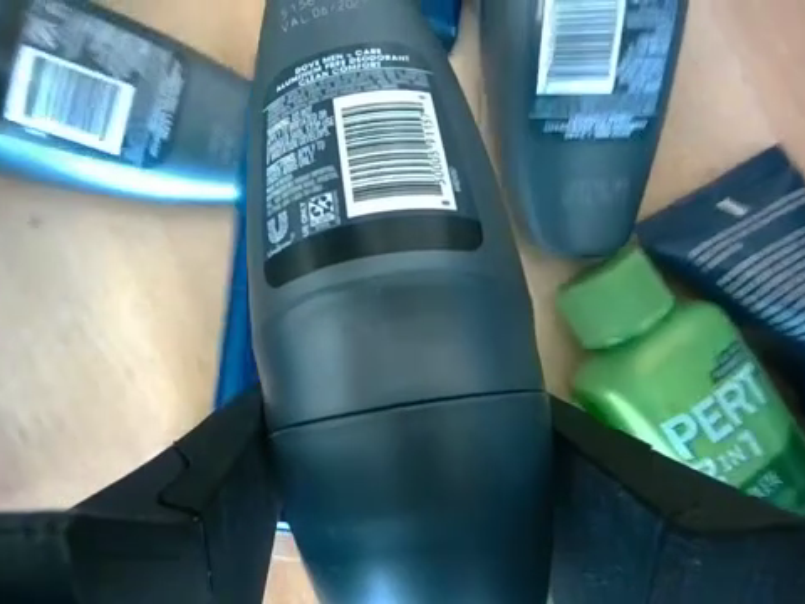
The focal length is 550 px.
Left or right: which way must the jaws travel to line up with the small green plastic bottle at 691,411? For the small green plastic bottle at 691,411, it's right.
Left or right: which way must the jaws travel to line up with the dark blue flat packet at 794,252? For the dark blue flat packet at 794,252, it's right.
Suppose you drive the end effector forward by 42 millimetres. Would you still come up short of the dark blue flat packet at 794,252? no
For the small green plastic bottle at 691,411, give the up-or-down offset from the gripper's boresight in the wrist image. Around 5 millimetres down, I think.
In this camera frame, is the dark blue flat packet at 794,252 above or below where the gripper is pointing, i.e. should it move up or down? Up in the wrist-cam view.
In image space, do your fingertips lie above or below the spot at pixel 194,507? In the image, the fingertips are above the spot at pixel 194,507.
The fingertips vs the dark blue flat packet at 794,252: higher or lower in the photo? The fingertips are lower in the photo.
